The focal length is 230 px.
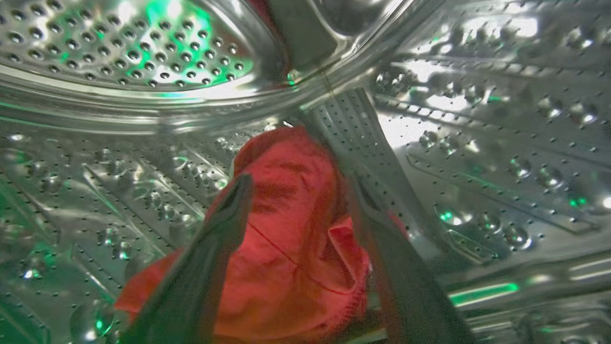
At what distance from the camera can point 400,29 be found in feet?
0.79

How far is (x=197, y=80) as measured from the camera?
0.26 m

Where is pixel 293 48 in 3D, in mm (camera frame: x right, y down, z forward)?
(-11, -127, 253)

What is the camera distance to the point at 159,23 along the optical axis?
20.8 centimetres

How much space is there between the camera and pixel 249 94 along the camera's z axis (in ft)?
0.91

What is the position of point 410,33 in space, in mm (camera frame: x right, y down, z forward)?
(110, -137, 240)

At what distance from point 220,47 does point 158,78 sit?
0.07m

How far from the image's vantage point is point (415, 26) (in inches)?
9.22

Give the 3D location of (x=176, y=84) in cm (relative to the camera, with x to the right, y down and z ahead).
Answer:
(-13.7, -8.8, 25.4)

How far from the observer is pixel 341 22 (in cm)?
23.7

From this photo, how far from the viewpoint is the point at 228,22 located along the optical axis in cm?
22.0

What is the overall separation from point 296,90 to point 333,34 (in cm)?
7.3

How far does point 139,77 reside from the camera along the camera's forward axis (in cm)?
23.8

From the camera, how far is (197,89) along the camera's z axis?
10.19 inches

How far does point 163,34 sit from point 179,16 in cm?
2.4
